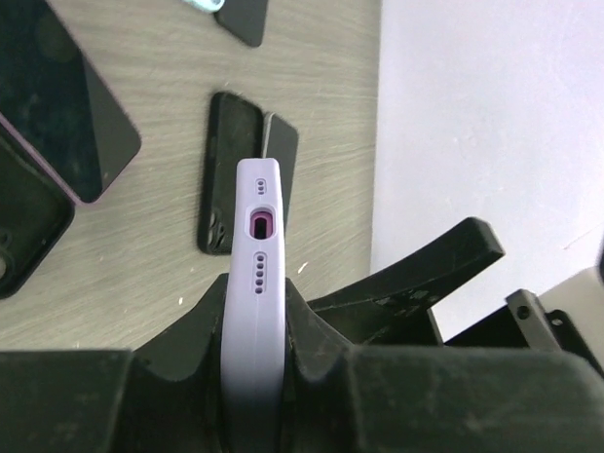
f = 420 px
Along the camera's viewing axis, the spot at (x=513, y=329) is 19.8 cm out.
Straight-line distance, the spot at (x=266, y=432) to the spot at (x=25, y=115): 22.8 cm.
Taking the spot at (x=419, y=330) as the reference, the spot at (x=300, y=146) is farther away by 31.2 cm.
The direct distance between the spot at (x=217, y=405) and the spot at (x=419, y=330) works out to 16.4 cm.
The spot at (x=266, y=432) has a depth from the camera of 8.3 cm.
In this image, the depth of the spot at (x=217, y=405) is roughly 7.8 cm.
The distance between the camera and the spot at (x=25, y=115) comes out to 22.1 cm.
